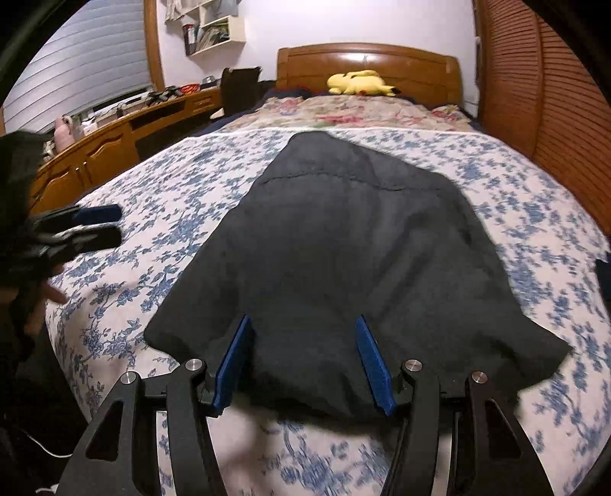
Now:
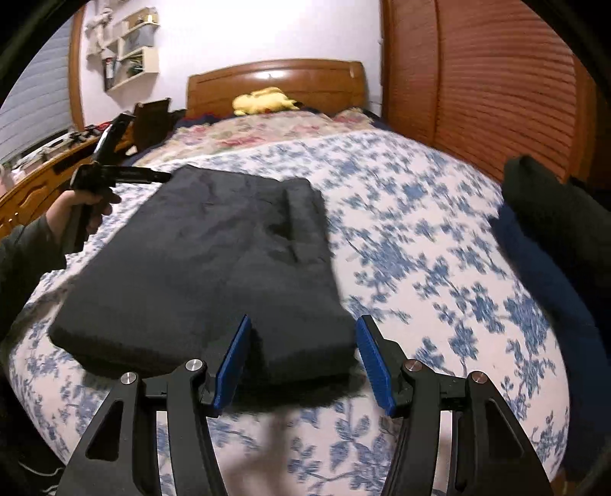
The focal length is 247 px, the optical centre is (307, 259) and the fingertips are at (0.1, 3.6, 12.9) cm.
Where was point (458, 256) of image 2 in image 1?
[575, 292]
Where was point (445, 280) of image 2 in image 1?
[566, 314]
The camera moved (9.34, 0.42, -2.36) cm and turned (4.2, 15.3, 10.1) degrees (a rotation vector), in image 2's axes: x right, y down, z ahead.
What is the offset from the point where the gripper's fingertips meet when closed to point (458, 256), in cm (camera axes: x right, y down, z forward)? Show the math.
Same point in image 1: (575, 292)
Lens distortion: too large to triangulate
Estimated depth ≈ 25.8 cm
Right of the camera ≈ 18.3 cm
Down from the camera ≈ -0.3 cm
Offset = (right, down, depth) - fingertips = (18.3, -0.3, 25.8) - (0.1, 3.6, 12.9) = (18.2, -3.9, 12.9) cm
Between the fingers? no
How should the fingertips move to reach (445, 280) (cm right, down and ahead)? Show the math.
Same point in image 1: (566, 314)
Lens distortion: too large to triangulate
Estimated depth ≈ 23.0 cm
Right of the camera ≈ 14.4 cm
Down from the camera ≈ 2.2 cm
Offset = (right, down, depth) - fingertips = (14.4, 2.2, 23.0) - (0.1, 3.6, 12.9) = (14.3, -1.4, 10.1) cm
Between the fingers? no
